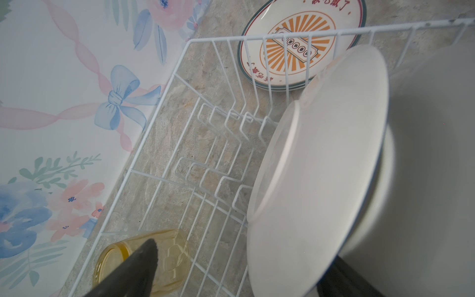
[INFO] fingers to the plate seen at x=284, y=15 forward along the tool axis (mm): 327
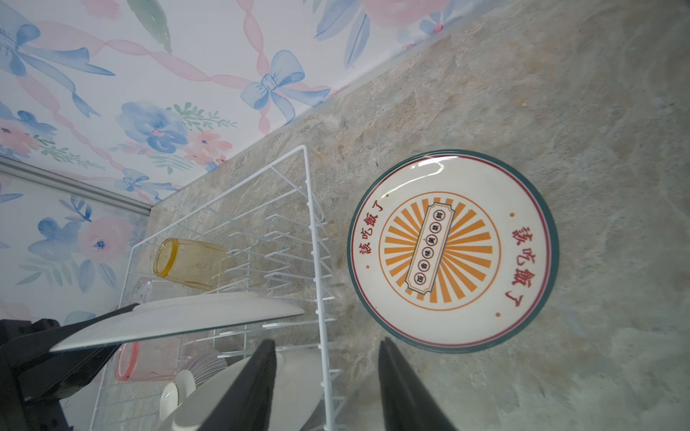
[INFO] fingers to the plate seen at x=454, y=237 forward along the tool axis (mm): 160
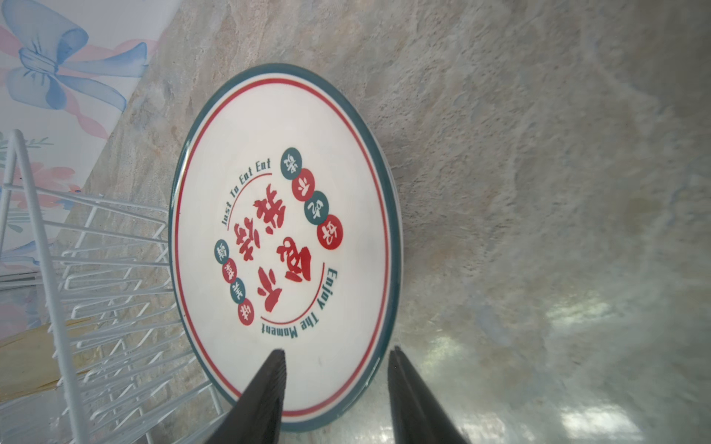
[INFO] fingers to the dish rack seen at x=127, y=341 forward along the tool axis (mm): 188
